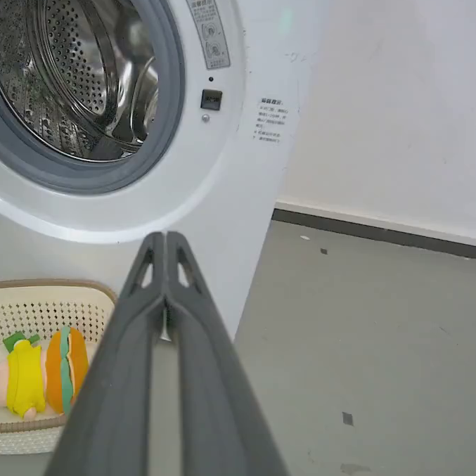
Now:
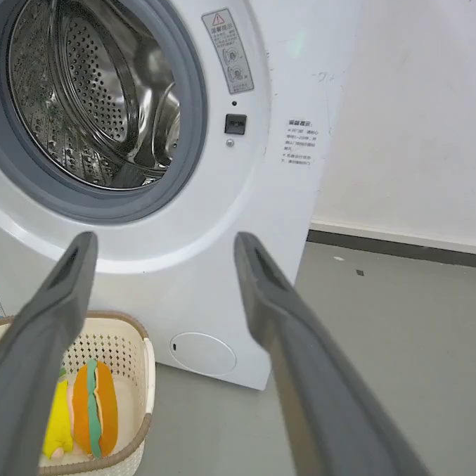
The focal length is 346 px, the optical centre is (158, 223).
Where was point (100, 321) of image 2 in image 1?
[72, 289]
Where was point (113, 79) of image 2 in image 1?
[93, 50]
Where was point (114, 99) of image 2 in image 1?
[93, 70]
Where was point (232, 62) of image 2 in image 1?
[210, 38]
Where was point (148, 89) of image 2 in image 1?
[128, 62]
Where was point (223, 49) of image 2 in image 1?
[202, 24]
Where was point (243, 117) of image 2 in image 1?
[219, 93]
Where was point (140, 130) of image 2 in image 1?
[119, 104]
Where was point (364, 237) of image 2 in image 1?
[330, 218]
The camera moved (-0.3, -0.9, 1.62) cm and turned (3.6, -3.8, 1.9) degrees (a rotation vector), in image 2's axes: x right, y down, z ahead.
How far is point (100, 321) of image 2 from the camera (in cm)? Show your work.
Same point in image 1: (72, 289)
Lens distortion: small
Without the rotation = (72, 289) rotated by (-3.6, 3.8, -1.9) degrees = (98, 313)
Disparity in y = 313 - 321 = -8 px, too small to triangulate
Depth by eye ≈ 58.5 cm
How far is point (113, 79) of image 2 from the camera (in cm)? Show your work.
Same point in image 1: (93, 50)
Lens distortion: small
Without the rotation = (93, 50) rotated by (-3.6, 3.8, -1.9) degrees = (113, 80)
Disparity in y = 80 - 79 = 1 px, too small to triangulate
Depth by eye ≈ 78.4 cm
